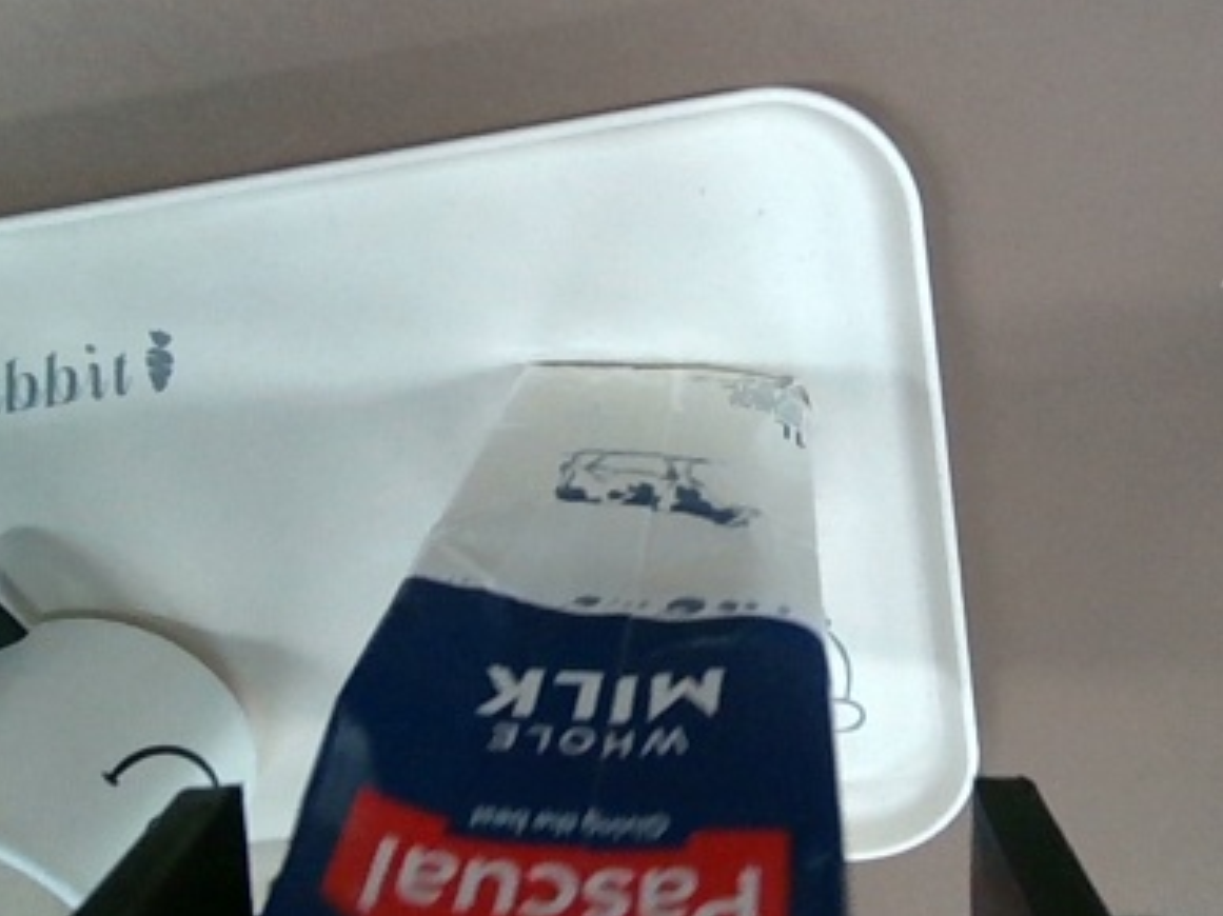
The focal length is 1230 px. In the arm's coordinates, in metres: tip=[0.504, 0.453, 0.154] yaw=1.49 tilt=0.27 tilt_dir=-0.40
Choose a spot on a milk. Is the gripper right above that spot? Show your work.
Milk: at (573, 829)
Going straight down, the gripper lands at: (679, 440)
Gap right in the picture ~ -0.003 m
Gap up in the picture ~ 0.009 m (measured in the arm's xy plane; from this camera angle, the point appears below the landing spot)
Picture right, in the arm's axes = (cos(yaw), sin(yaw)) = (cos(1.49), sin(1.49)) = (0.081, 0.997)
Picture up, in the arm's axes = (-sin(yaw), cos(yaw)) = (-0.997, 0.081)
Move = gap right * picture right + gap up * picture up = -0.003 * (0.081, 0.997) + 0.009 * (-0.997, 0.081) = (-0.009, -0.002) m
New position = tip + move = (0.504, 0.453) + (-0.009, -0.002) = (0.495, 0.451) m
Length of the move = sqrt((-0.009)**2 + (-0.002)**2) = 0.009 m
Lined up (within 0.02 m)? 0.009 < 0.02, so yes
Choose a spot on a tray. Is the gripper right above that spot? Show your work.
Tray: at (308, 292)
Going straight down, the gripper lands at: (679, 440)
Gap right in the picture ~ -0.094 m
Gap up in the picture ~ 0.022 m
Picture right, in the arm's axes = (cos(yaw), sin(yaw)) = (cos(1.49), sin(1.49)) = (0.081, 0.997)
Picture up, in the arm's axes = (-sin(yaw), cos(yaw)) = (-0.997, 0.081)
Move = gap right * picture right + gap up * picture up = -0.094 * (0.081, 0.997) + 0.022 * (-0.997, 0.081) = (-0.030, -0.092) m
New position = tip + move = (0.504, 0.453) + (-0.030, -0.092) = (0.474, 0.361) m
Length of the move = sqrt((-0.030)**2 + (-0.092)**2) = 0.097 m
Lined up (within 0.02 m)? 0.097 >= 0.02, so no
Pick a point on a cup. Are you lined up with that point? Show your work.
Cup: at (23, 778)
Going straight down, the gripper lands at: (679, 440)
Gap right in the picture ~ -0.148 m
Gap up in the picture ~ -0.072 m
Picture right, in the arm's axes = (cos(yaw), sin(yaw)) = (cos(1.49), sin(1.49)) = (0.081, 0.997)
Picture up, in the arm's axes = (-sin(yaw), cos(yaw)) = (-0.997, 0.081)
Move = gap right * picture right + gap up * picture up = -0.148 * (0.081, 0.997) + (-0.072) * (-0.997, 0.081) = (0.060, -0.153) m
New position = tip + move = (0.504, 0.453) + (0.060, -0.153) = (0.564, 0.300) m
Length of the move = sqrt(0.060**2 + (-0.153)**2) = 0.164 m
Lined up (within 0.02 m)? 0.164 >= 0.02, so no
